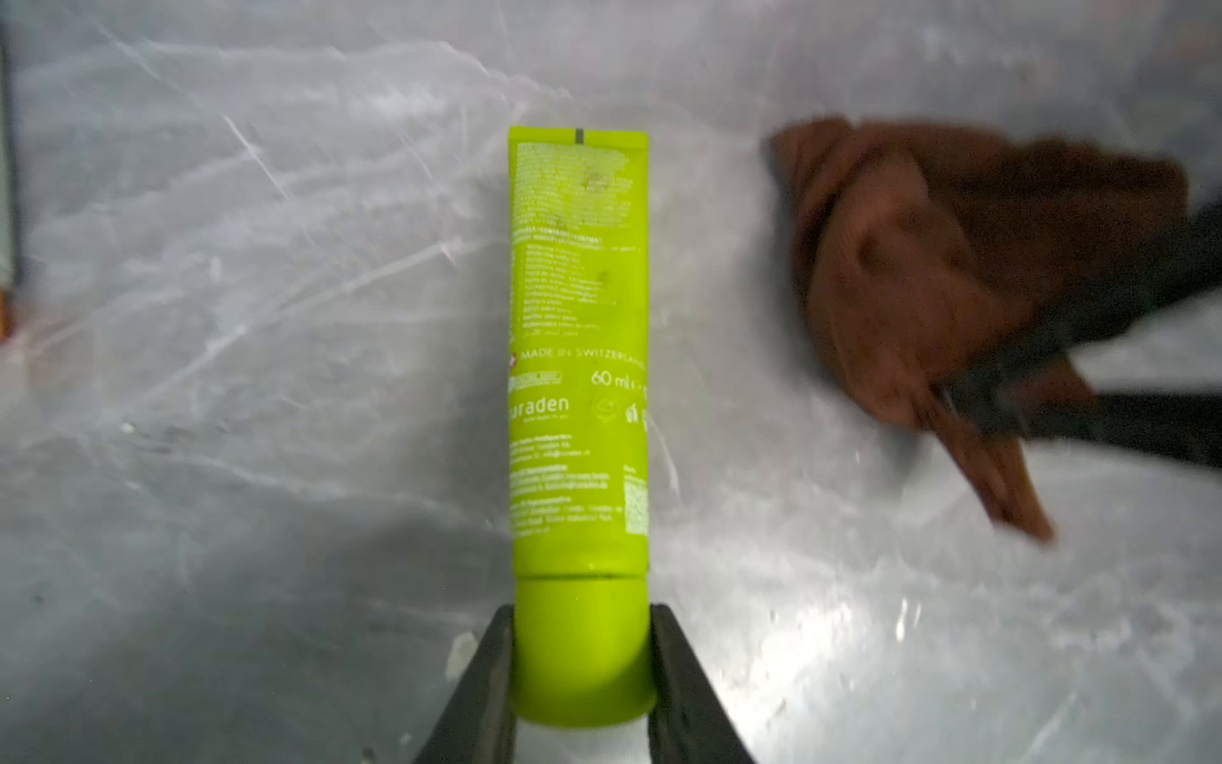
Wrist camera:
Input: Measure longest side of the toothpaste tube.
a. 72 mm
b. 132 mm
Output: b
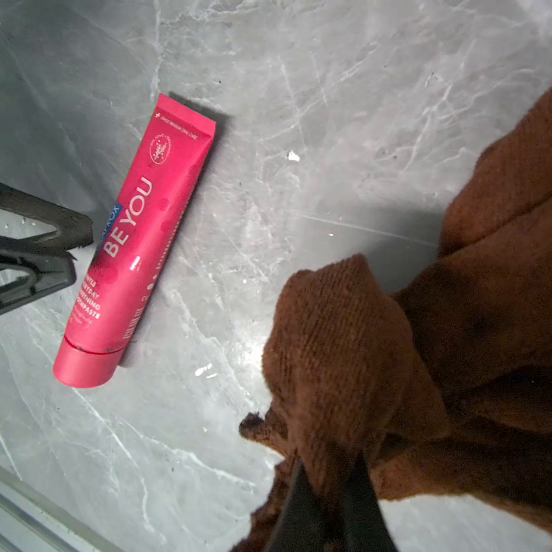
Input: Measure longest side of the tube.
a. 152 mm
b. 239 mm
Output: a
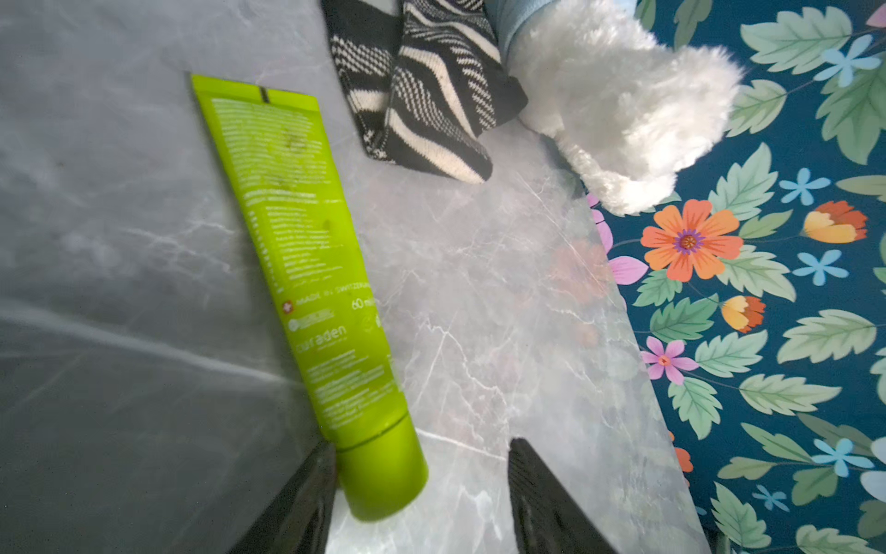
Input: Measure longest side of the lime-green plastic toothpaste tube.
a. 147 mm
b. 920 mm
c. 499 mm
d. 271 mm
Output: a
